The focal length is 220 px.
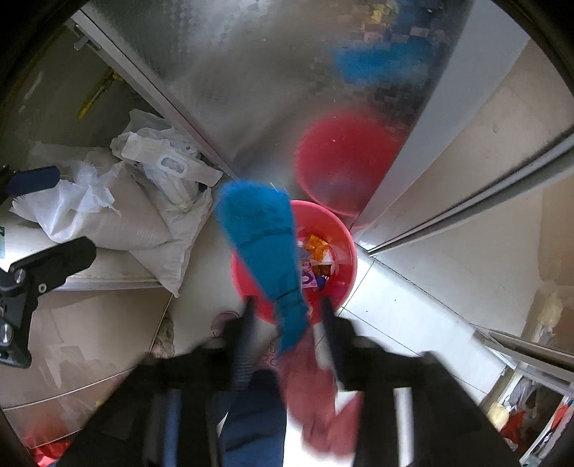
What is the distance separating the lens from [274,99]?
144 mm

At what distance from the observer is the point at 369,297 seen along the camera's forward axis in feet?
1.667

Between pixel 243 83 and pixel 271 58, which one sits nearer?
pixel 271 58

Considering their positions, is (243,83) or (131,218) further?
(131,218)

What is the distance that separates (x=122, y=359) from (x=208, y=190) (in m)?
0.511

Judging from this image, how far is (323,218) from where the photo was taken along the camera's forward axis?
1.140 ft

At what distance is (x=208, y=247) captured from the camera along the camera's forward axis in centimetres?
57.7

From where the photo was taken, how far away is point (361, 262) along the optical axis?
0.518 metres

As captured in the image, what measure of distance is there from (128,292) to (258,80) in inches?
19.48

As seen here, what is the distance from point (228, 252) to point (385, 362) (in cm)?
54.1

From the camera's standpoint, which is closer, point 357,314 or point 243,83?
point 243,83

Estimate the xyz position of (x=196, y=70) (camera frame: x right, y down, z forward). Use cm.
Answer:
(-8.6, -16.0, 14.0)

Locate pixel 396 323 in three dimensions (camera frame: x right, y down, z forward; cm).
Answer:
(27.7, 20.4, 49.2)

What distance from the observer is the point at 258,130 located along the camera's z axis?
0.215 metres

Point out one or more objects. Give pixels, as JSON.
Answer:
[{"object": "blue-and-red sock", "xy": [262, 245]}]

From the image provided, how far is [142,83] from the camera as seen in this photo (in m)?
0.174

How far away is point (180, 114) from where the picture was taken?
24.9 cm

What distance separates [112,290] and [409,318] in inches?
27.84
